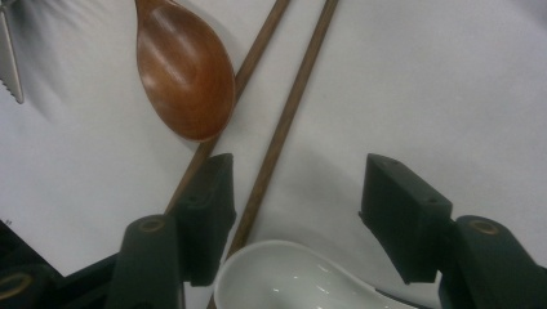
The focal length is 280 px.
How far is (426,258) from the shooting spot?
7.1 centimetres

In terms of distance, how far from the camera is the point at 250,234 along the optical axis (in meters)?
0.135

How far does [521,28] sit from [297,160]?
11.7 cm

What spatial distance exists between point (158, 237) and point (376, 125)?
106 mm

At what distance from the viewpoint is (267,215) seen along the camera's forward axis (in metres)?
0.135

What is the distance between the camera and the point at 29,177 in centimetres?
14.2

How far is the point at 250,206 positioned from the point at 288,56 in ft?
0.243

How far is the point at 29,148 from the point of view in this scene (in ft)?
0.464

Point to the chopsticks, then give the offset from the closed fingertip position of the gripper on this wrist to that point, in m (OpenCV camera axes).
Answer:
(284, 121), offset (-0.003, -0.024, 0.021)

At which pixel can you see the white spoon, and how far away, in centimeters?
(290, 276), 12.5 centimeters

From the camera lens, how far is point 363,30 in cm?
13.0

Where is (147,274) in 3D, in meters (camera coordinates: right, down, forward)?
(-0.023, 0.023, 0.052)

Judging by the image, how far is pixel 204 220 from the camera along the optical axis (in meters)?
0.070

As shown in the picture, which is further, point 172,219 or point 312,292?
point 312,292

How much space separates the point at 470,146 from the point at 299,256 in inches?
3.68

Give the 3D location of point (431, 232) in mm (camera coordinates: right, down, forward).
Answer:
(39, 19, 69)

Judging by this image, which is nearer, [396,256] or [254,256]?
[396,256]

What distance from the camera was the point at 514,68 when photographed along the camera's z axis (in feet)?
0.415
